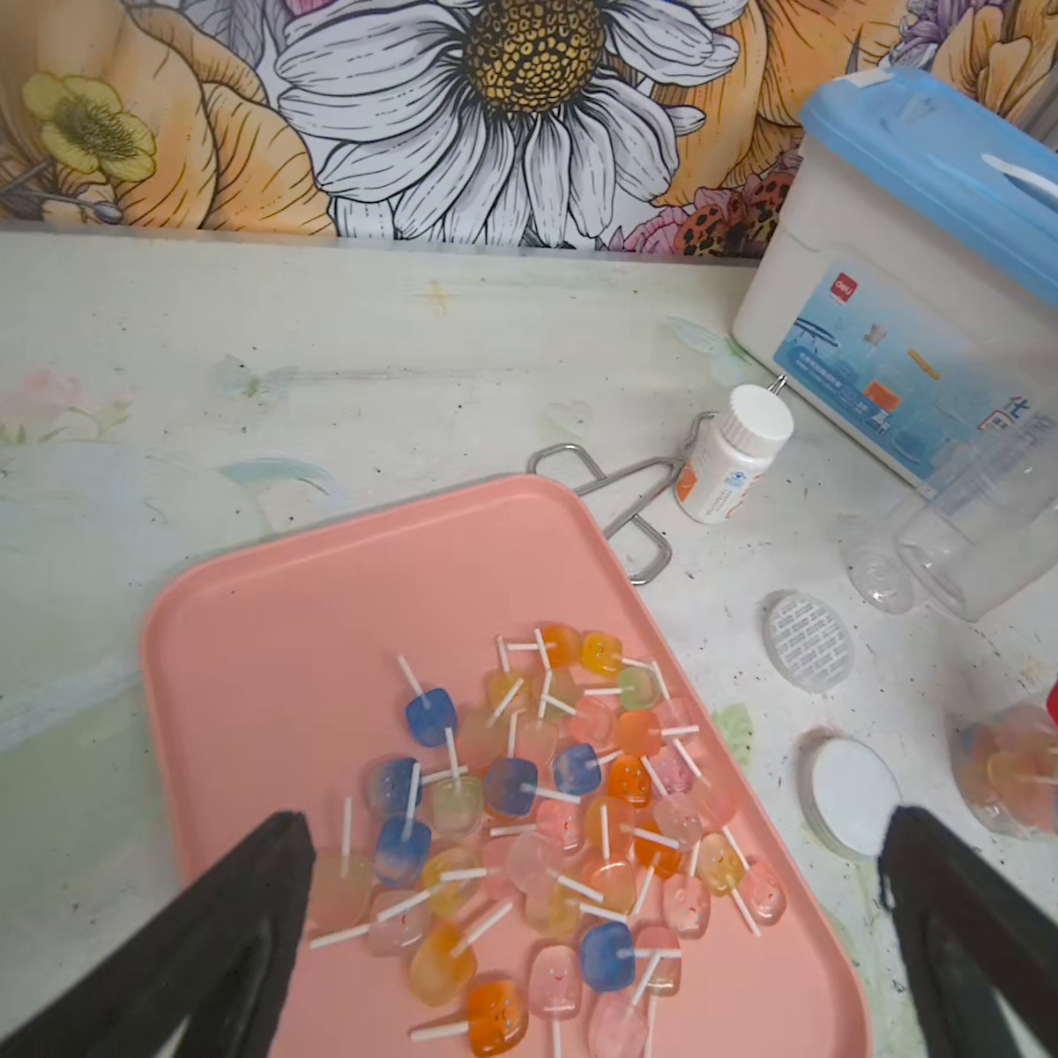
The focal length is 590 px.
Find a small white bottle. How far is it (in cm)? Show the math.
Pixel: (737, 446)
Endpoints: (690, 515), (773, 392)
Apparent size = √((773 - 690)² + (515 - 392)²) = 148 px
True size ≈ 8.8 cm
Distance from the camera = focal length × true size / apparent size = 590 × 8.8 / 148 = 35.1 cm
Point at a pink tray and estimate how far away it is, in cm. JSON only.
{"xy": [279, 629], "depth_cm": 27.6}
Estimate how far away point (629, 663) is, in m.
0.319
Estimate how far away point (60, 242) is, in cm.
36.7
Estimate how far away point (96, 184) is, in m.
0.394
